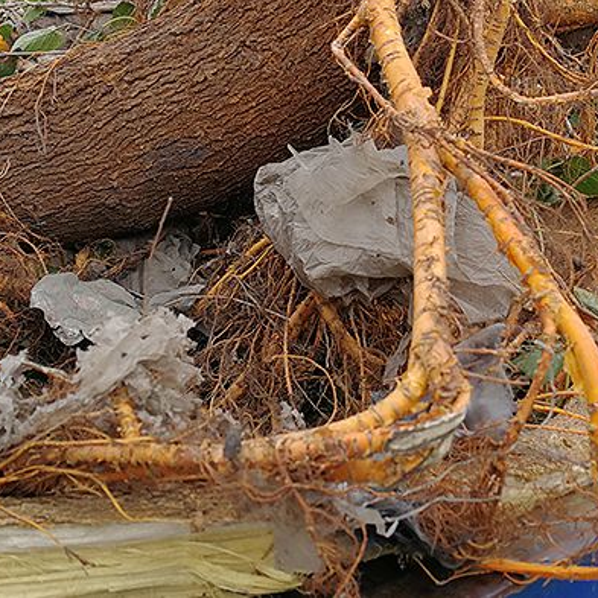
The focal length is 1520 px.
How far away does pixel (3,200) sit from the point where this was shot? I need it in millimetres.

Estimated at 1927 mm.

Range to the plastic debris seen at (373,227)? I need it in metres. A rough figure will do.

Its depth is about 1.59 m.

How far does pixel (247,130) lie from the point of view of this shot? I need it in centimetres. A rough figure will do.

Depth: 190 cm.

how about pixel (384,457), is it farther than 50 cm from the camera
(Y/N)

Y.

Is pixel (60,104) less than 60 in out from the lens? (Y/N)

N.

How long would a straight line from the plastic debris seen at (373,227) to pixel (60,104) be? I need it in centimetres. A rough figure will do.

~56 cm

